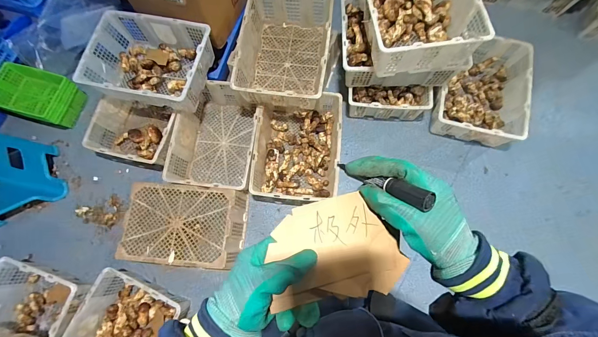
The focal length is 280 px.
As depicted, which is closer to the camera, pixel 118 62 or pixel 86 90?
pixel 118 62

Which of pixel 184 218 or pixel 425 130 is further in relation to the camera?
pixel 425 130

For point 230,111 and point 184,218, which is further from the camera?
point 230,111

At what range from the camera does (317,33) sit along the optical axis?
1.23m

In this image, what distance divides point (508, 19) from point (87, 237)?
2191 millimetres

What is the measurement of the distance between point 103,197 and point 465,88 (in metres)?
1.73

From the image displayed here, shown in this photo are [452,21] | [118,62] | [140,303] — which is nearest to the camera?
[452,21]

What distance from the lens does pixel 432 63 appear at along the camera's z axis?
0.95 m

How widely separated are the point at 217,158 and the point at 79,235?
0.66 meters

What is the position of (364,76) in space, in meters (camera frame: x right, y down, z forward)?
(0.253, -0.355, 1.084)

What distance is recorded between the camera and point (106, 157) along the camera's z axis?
4.242 ft

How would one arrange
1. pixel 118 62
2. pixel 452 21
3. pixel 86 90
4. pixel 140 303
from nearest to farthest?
pixel 452 21 → pixel 140 303 → pixel 118 62 → pixel 86 90

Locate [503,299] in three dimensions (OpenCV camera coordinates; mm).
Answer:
(182, 117, 250)

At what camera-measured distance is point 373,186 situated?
304 mm

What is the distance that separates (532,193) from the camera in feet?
4.05

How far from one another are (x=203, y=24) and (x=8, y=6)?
0.99 metres

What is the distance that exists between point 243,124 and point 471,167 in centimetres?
105.1

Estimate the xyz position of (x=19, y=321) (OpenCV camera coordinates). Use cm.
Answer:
(-107.7, 58.7, 107.8)

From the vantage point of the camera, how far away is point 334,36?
4.208 feet

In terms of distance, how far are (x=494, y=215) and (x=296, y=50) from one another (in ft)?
3.64

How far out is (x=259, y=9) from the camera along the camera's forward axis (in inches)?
46.36

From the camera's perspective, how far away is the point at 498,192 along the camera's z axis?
4.008 ft

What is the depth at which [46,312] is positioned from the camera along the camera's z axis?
1105mm
